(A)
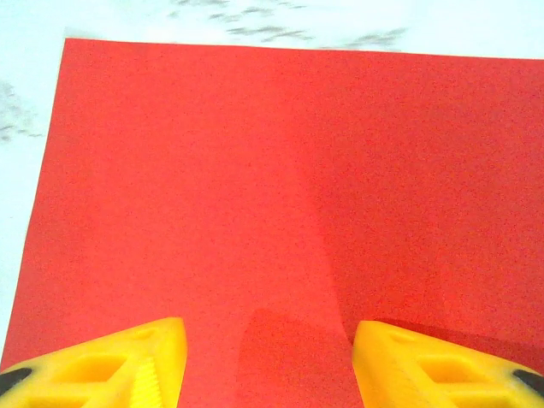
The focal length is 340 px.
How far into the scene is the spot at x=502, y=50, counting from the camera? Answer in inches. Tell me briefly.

Roughly 3.4 inches.

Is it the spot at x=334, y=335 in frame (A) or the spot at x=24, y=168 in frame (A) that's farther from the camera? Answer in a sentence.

The more distant is the spot at x=24, y=168 in frame (A).

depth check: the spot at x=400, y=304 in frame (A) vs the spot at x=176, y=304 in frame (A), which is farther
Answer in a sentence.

It's the spot at x=176, y=304 in frame (A).

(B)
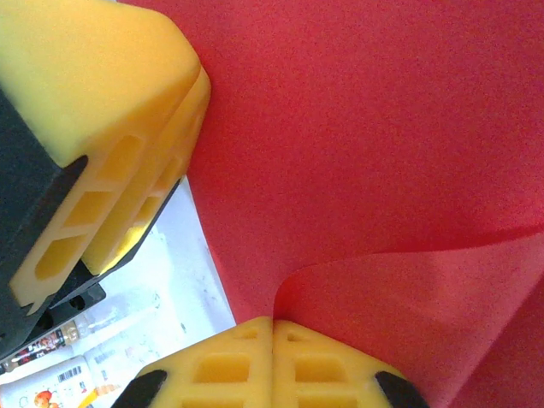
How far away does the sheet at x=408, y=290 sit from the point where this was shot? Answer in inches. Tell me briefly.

Close to 2.5 inches.

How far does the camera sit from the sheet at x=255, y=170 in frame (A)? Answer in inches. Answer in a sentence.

I'd estimate 4.3 inches.

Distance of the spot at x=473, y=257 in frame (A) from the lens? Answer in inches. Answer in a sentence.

I'd estimate 3.3 inches.

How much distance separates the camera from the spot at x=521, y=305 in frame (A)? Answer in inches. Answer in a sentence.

I'd say 3.1 inches.

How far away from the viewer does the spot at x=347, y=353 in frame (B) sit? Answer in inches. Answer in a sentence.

The depth is 2.8 inches.

